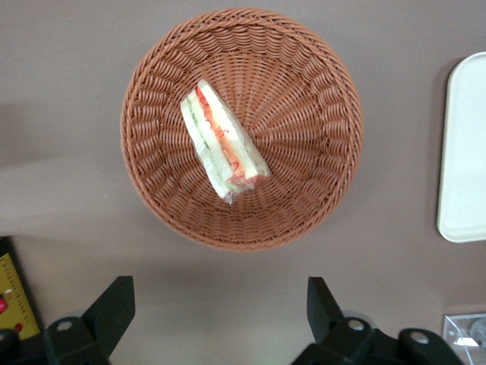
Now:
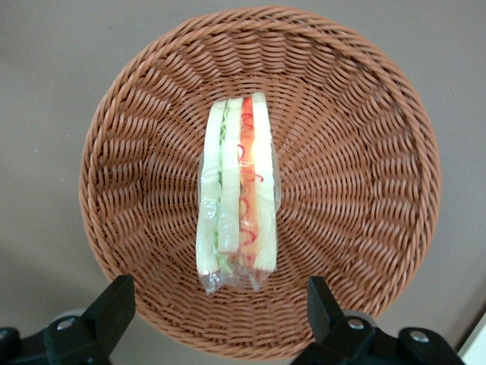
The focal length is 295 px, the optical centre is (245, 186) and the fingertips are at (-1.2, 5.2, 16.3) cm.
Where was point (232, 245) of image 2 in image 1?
[229, 174]
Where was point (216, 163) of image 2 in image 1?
[200, 137]
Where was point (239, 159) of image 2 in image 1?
[210, 128]
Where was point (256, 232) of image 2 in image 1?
[237, 160]
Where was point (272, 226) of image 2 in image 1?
[245, 152]
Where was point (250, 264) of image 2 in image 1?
[243, 178]
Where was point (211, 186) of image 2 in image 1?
[203, 152]
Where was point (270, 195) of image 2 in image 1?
[236, 137]
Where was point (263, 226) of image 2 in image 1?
[239, 155]
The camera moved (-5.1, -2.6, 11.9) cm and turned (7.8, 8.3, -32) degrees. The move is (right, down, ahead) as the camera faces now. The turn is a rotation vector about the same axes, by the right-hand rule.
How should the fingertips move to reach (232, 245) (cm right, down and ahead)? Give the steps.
In image 1: (229, 174)
Lens distortion: small
With the camera's turn undone = (229, 174) rotated by (-7.8, -8.3, 32) degrees = (186, 194)
Parallax in y = 194 - 245 = -51 px
Pixels from centre = 194 - 186 = 8 px
Depth = (focal length · move down - pixels from centre · move ahead) / parallax = (295 · (-2.6) - 8 · 11.9) / (-51) = (-767 - 95.2) / (-51) = -862.2 / (-51) = 16.9 cm
Right of the camera = (x - centre x) · depth / focal length = (232 - 245) · 16.9 / 295 = -0.7 cm
Down from the camera = (y - centre y) · depth / focal length = (245 - 186) · 16.9 / 295 = 3.4 cm
Offset = (right, down, depth) - fingertips = (-0.7, 3.4, 16.9) - (-1.2, 5.2, 16.3) = (0.5, -1.8, 0.6) cm
Between the fingers? maybe
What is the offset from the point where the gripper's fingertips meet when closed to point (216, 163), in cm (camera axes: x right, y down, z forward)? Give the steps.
In image 1: (200, 137)
Lens distortion: small
With the camera's turn undone = (200, 137) rotated by (-7.8, -8.3, 32) degrees = (181, 147)
Parallax in x = 181 - 216 = -35 px
Pixels from centre = 181 - 245 = -64 px
Depth = (focal length · move right - pixels from centre · move ahead) / parallax = (295 · (-5.1) - (-64) · 11.9) / (-35) = (-1504.5 - (-761.6)) / (-35) = -742.9 / (-35) = 21.2 cm
Right of the camera = (x - centre x) · depth / focal length = (216 - 245) · 21.2 / 295 = -2.1 cm
Down from the camera = (y - centre y) · depth / focal length = (163 - 186) · 21.2 / 295 = -1.7 cm
Offset = (right, down, depth) - fingertips = (-2.1, -1.7, 21.2) - (-1.2, 5.2, 16.3) = (-0.9, -6.9, 4.9) cm
Between the fingers? no
